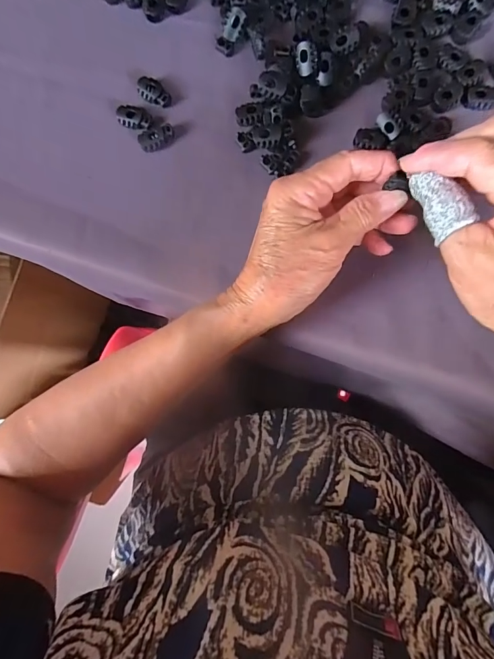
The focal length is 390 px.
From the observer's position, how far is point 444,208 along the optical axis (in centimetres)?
20.8

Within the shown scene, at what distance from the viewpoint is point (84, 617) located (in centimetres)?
19.0

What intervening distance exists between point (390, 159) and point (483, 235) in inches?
2.87

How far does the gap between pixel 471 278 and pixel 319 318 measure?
108 mm

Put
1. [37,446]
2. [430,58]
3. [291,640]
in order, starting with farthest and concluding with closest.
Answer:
[430,58] > [37,446] > [291,640]

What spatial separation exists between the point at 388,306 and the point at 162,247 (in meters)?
0.181

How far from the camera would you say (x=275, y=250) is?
0.754 feet

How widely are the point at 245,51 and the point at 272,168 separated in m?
0.101

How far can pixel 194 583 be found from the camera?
0.190 meters

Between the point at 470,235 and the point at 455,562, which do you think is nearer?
the point at 470,235

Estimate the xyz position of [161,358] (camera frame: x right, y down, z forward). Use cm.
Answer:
(-5.6, 1.9, 25.3)

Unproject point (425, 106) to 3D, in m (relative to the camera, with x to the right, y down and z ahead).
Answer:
(0.132, -0.165, 0.285)

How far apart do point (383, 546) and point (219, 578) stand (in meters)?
0.109

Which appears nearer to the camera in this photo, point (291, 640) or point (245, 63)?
point (291, 640)

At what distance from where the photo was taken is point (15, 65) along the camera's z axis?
0.328m

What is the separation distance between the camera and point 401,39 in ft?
0.950

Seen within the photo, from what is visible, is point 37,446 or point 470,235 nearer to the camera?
point 470,235

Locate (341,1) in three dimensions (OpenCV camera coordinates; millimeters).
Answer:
(72, -252, 297)

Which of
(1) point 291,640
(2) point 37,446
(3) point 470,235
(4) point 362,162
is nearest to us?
(1) point 291,640

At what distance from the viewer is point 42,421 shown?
0.260 metres

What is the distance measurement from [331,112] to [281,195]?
0.121 meters

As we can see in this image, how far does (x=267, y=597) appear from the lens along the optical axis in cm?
18.7

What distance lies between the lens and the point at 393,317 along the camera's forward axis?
0.282m
